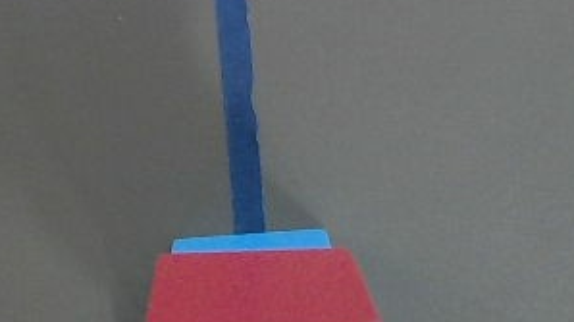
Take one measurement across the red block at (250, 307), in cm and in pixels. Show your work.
Actual size ≈ 4.9 cm
Edge pixels: (147, 314), (372, 300)
Size in the image = sqrt((372 - 147)^2 + (314 - 300)^2) = 225 px
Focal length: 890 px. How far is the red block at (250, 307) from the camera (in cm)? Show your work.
Distance from the camera = focal length * actual size / size in the image = 890 * 4.9 / 225 = 19.4 cm
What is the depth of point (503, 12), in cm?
27.4
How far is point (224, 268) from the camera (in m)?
0.22
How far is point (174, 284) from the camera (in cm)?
20.8
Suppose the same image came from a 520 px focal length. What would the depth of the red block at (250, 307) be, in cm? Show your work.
Distance from the camera = focal length * actual size / size in the image = 520 * 4.9 / 225 = 11.3 cm
